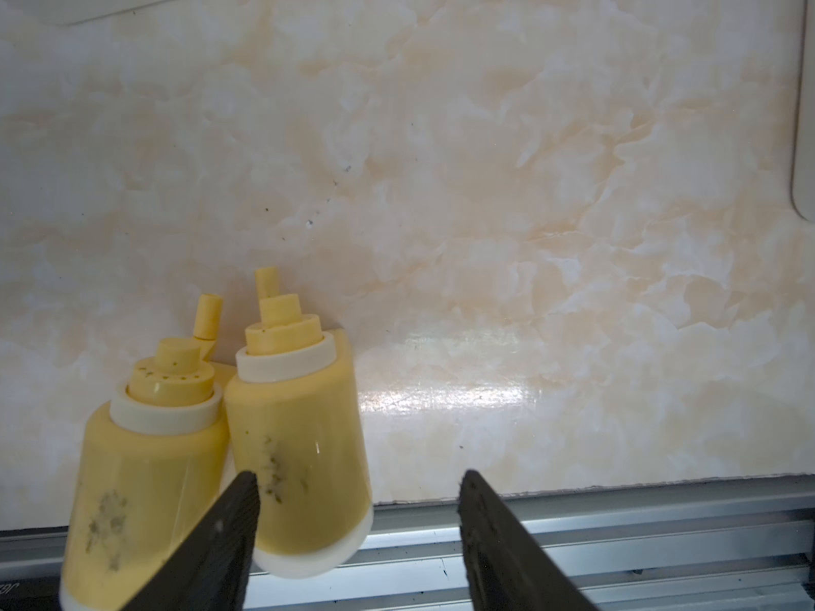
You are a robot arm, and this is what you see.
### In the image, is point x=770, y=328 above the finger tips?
Yes.

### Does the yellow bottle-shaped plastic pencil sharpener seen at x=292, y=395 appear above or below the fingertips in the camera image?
The yellow bottle-shaped plastic pencil sharpener seen at x=292, y=395 appears above the fingertips in the camera image.

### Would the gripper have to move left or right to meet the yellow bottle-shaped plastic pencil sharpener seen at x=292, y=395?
For the yellow bottle-shaped plastic pencil sharpener seen at x=292, y=395, it's left.

